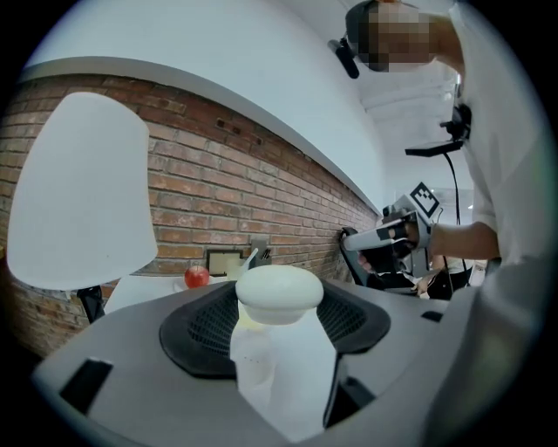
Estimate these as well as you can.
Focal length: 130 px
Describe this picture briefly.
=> A wide-angle view from a gripper shows a smooth white rounded object in the center, with a room and a person in a light top behind it.
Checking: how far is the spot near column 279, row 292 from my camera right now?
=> ~0.072 metres.
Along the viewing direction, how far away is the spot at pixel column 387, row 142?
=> ~2.216 metres.
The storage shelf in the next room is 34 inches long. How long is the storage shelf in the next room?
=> The storage shelf is 34 inches long.
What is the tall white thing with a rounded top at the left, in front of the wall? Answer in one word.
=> Chair
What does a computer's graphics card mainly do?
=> It processes and produces the images shown on the screen.
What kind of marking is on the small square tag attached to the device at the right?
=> It has a blocky black and white pattern, like a printed code marker.
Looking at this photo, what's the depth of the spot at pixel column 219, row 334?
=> ~0.063 metres.
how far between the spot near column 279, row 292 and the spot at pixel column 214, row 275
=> ~0.464 metres.
